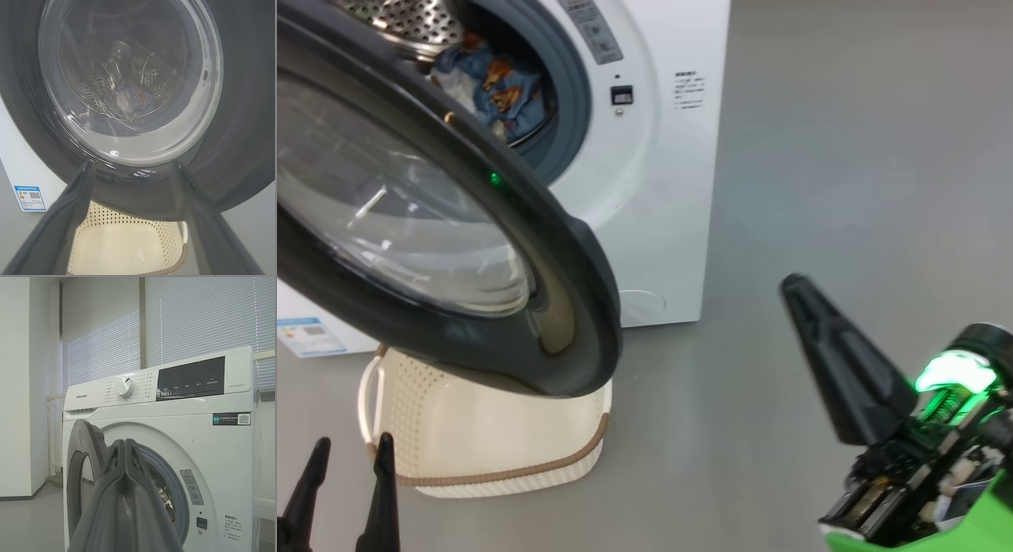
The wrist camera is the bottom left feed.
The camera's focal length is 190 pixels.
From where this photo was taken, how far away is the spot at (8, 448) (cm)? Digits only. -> 147
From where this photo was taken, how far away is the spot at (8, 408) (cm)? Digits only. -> 145
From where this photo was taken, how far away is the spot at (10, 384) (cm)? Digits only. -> 145
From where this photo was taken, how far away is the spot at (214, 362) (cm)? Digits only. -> 40
